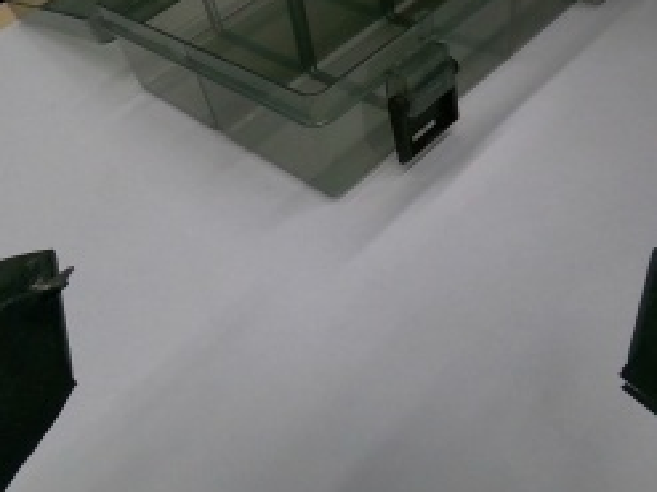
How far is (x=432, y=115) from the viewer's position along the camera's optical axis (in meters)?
0.192

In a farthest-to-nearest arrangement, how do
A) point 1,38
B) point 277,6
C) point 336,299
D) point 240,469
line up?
point 1,38, point 277,6, point 336,299, point 240,469

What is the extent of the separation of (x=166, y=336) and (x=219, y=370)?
2.2 centimetres

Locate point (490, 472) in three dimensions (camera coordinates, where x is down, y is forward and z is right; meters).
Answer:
(0.050, 0.127, 0.036)

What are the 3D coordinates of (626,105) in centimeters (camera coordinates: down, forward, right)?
(-4.7, 19.8, 10.0)

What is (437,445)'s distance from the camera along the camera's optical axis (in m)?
0.133

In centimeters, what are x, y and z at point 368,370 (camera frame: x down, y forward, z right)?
(3.2, 14.8, 1.0)

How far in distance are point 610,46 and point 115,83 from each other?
209mm

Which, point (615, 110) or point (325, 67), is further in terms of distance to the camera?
point (325, 67)

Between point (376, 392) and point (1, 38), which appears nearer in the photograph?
point (376, 392)

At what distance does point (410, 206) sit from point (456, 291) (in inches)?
1.41

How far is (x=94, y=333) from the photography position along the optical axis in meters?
0.171

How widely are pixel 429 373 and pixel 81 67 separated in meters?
0.235

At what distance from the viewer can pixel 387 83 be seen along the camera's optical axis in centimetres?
17.4

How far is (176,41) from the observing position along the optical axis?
196 mm

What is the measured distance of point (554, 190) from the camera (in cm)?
17.8

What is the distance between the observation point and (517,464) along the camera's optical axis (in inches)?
5.00

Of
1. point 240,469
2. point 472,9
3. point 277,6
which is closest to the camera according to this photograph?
point 240,469

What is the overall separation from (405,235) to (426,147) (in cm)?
4.0

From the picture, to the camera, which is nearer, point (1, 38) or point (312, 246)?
point (312, 246)

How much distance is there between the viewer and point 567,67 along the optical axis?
0.216 metres

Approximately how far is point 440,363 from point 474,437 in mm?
21

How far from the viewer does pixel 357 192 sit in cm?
19.2
